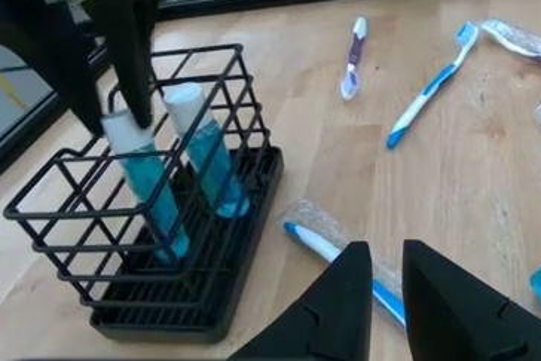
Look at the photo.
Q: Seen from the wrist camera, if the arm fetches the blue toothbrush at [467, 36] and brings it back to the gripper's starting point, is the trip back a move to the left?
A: yes
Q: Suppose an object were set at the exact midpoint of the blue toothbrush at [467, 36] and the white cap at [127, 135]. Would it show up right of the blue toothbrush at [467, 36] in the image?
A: no
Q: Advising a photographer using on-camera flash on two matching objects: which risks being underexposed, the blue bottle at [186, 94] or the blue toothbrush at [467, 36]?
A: the blue toothbrush
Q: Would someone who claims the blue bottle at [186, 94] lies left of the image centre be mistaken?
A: no
